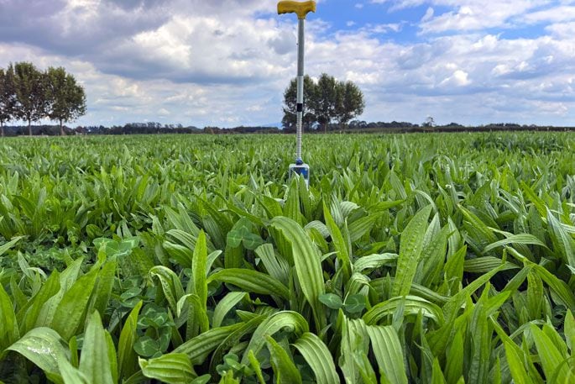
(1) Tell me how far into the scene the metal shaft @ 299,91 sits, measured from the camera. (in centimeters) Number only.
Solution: 215.9
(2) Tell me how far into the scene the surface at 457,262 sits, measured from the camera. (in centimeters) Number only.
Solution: 119.9
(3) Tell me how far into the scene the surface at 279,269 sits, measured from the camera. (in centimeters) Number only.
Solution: 117.4
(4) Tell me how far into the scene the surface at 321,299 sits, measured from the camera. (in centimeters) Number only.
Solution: 108.0
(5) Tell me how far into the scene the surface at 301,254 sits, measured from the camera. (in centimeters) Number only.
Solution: 111.2
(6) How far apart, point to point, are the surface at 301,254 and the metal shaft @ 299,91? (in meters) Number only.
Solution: 1.162
